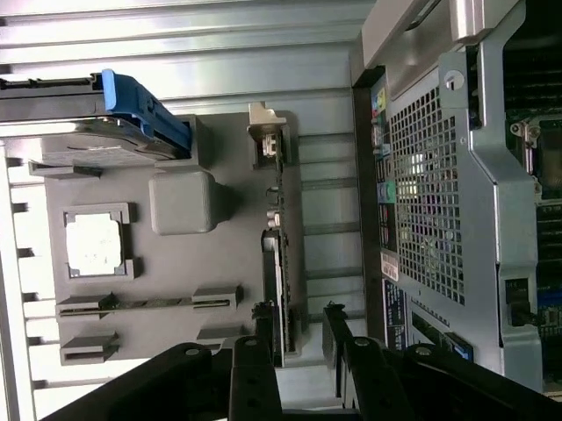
**Can you tell if the spot at pixel x=181, y=222 is closer to the camera than the spot at pixel x=289, y=331?**
yes

**Quick one: depth of the spot at pixel x=424, y=200? Give it in centimetres. Digits only.**
20.4

**For this image, determine the depth of the spot at pixel x=253, y=270. Give it in centimetres. Digits only.**
30.0

**Please determine whether the spot at pixel x=314, y=90 is closer to the camera than the spot at pixel x=487, y=124.**
no

**For this image, determine the depth of the spot at pixel x=187, y=133. Give it in centimetres. Digits only.**
25.0

**Tell me the distance between the spot at pixel x=253, y=270 and the spot at pixel x=289, y=331. Give it in centimetres. Digits only.**
6.3

